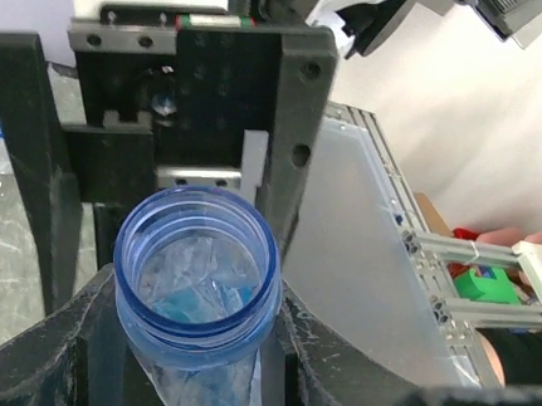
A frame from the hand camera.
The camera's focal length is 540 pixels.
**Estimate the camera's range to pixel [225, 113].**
23 cm

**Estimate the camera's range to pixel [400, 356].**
74 cm

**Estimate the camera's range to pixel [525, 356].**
90 cm

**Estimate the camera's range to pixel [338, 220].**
84 cm

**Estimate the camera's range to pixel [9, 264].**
50 cm

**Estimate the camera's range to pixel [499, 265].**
100 cm

